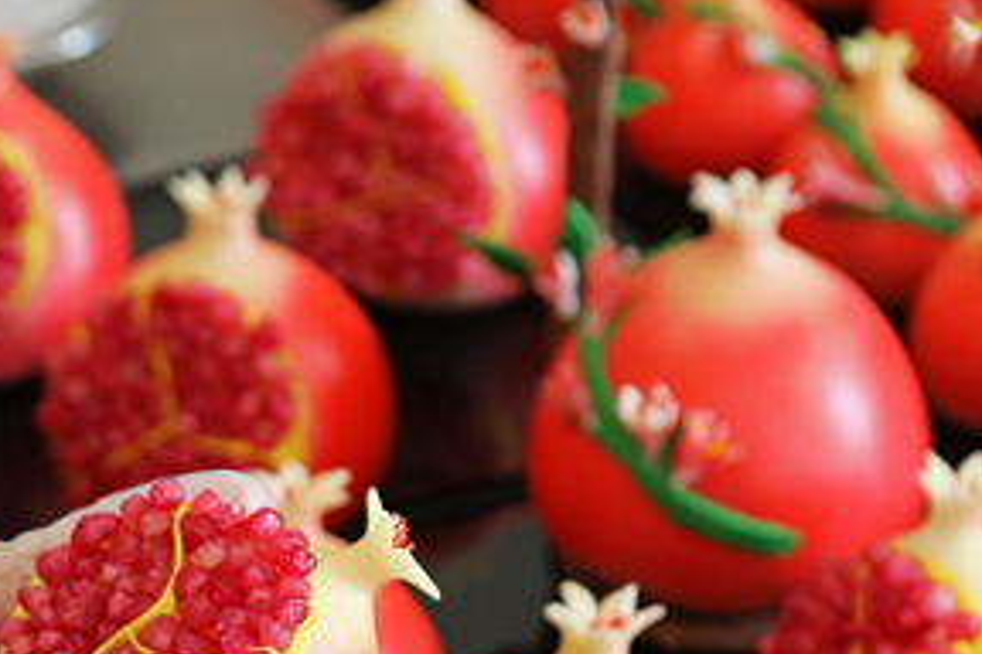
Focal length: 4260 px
Looking through the camera, the pomegranate-shaped red bun at (727, 417) is about 1.13 metres away.
Looking through the camera, the spot at pixel (301, 172) is about 1.31 metres away.
The image puts the spot at pixel (652, 42) at a depth of 1.39 metres.
The distance from the camera to the spot at pixel (499, 110) is 1.30 metres.
The image puts the spot at pixel (363, 120) at a depth of 1.30 metres.
